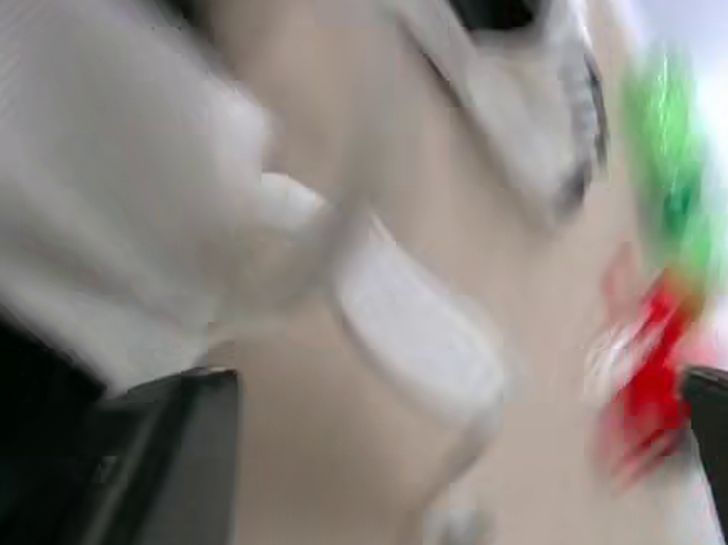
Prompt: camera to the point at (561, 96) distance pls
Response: Depth: 338 mm.

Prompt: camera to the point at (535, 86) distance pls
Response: Depth: 333 mm.

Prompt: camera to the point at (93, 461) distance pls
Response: Depth: 64 mm.

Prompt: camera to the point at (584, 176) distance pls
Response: Depth: 395 mm.

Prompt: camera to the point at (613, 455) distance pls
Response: Depth: 442 mm.

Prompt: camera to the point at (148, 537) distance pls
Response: Depth: 59 mm.

